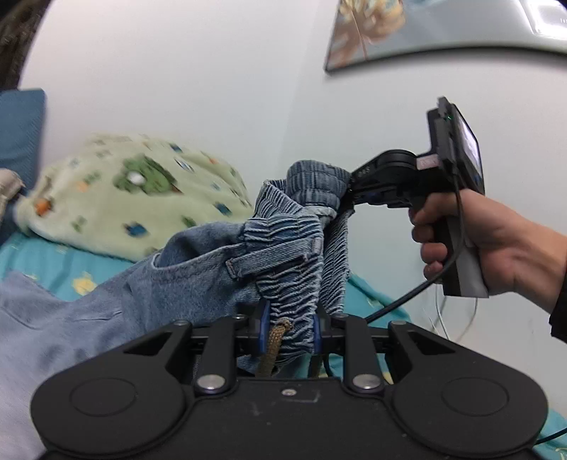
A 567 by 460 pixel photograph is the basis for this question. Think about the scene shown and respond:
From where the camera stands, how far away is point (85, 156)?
62.8 centimetres

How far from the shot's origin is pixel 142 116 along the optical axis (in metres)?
0.94

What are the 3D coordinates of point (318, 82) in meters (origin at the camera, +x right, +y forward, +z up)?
(0.128, 1.026, 0.717)

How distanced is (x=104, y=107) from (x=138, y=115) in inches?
7.08

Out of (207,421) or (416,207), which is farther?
(416,207)

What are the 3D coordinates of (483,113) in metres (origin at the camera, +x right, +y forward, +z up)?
(0.459, 0.443, 0.308)

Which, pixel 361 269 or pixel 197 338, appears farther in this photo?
pixel 361 269

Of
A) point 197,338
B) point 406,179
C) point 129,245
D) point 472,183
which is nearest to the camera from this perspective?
point 197,338

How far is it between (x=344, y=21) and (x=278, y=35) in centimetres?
39.2

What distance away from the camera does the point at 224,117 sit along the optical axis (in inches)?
44.13

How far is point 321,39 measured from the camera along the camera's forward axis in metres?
1.01

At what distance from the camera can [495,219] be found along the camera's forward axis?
0.16m

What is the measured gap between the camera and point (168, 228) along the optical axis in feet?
1.89

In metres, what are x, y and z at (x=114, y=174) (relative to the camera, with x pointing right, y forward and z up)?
(-0.474, 0.583, 0.185)

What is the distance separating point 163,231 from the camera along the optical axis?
565mm

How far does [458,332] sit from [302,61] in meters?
1.36

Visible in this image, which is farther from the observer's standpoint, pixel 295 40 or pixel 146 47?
pixel 295 40

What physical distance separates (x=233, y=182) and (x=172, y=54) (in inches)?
27.49

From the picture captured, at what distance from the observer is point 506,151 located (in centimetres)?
40.6

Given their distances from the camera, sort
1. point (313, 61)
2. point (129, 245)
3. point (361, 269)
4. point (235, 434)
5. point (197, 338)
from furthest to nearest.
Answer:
point (313, 61), point (361, 269), point (129, 245), point (197, 338), point (235, 434)

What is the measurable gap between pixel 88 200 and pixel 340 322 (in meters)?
0.68

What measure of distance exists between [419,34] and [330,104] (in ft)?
1.60

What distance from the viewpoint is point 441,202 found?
7.55 inches
